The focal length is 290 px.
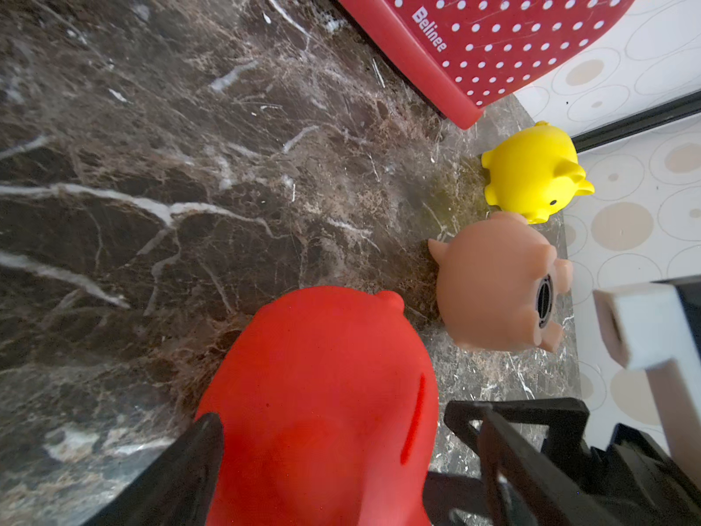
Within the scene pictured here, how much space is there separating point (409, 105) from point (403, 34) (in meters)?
0.068

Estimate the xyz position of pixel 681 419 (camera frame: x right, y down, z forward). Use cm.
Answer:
(13.3, 5.9, 11.9)

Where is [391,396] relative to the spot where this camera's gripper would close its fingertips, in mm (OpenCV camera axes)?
(15, -4, 15)

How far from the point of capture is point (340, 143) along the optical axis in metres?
0.246

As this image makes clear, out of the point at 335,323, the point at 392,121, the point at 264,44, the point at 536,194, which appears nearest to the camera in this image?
the point at 335,323

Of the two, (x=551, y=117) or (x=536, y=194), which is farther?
(x=551, y=117)

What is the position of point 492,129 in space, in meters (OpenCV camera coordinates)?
(0.227, -0.200, 0.471)

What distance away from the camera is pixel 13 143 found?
12.1 cm

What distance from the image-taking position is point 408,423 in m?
0.110

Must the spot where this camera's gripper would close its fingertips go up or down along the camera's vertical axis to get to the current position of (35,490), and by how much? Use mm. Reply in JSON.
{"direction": "down", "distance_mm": 33}

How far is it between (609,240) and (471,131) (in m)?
0.517

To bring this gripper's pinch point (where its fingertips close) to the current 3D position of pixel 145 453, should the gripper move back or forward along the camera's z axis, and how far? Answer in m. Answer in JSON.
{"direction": "forward", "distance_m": 0.042}

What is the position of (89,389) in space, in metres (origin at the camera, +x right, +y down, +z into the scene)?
(-0.114, 0.052, 0.128)

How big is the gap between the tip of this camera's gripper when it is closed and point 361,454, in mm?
10

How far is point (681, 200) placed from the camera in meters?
0.607

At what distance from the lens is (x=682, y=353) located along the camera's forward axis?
111mm

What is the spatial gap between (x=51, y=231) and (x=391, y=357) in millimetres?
152

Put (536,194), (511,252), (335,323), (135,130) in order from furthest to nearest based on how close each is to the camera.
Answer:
(536,194)
(511,252)
(135,130)
(335,323)

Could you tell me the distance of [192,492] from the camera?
8.0 cm

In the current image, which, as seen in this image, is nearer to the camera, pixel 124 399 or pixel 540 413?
pixel 124 399

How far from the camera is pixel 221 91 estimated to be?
183 millimetres

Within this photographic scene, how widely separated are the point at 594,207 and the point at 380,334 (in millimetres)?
838

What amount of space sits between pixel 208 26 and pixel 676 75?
32.68 inches

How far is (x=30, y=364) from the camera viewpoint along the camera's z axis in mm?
117

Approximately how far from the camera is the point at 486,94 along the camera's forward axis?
1.046 feet

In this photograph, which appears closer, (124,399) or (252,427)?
(252,427)

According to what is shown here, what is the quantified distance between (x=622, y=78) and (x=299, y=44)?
27.35 inches
